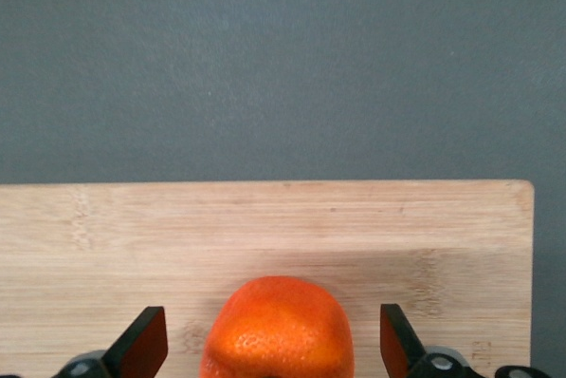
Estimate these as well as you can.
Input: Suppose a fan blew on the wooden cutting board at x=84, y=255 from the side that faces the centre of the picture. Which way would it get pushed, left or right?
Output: Left.
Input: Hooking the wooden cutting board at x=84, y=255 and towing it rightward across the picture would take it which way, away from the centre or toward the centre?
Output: Toward the centre.
